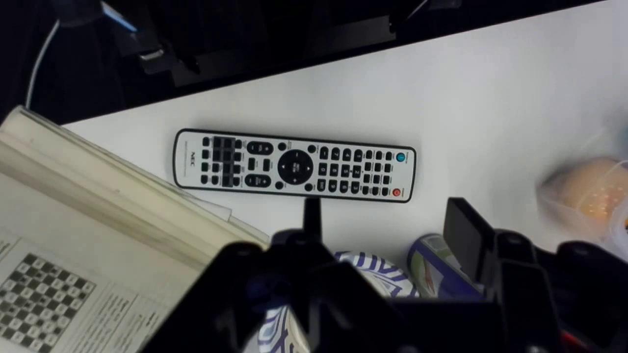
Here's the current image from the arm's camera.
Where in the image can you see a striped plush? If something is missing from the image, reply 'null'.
null
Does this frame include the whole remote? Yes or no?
yes
